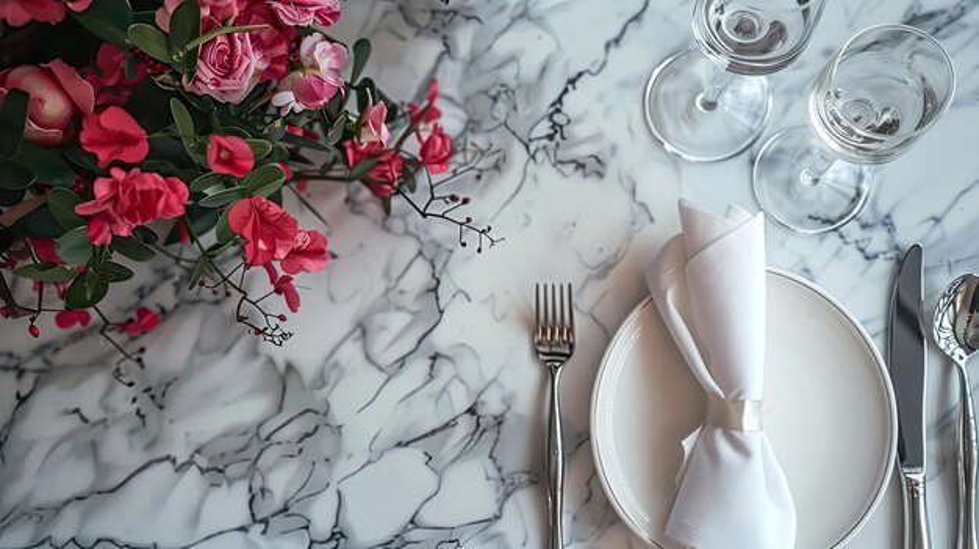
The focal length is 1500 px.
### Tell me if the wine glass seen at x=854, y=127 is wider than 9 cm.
Nope

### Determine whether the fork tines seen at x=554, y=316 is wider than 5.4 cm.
Nope

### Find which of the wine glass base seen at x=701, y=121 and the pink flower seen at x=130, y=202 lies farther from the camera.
wine glass base

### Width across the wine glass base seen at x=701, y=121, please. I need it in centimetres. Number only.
8.1

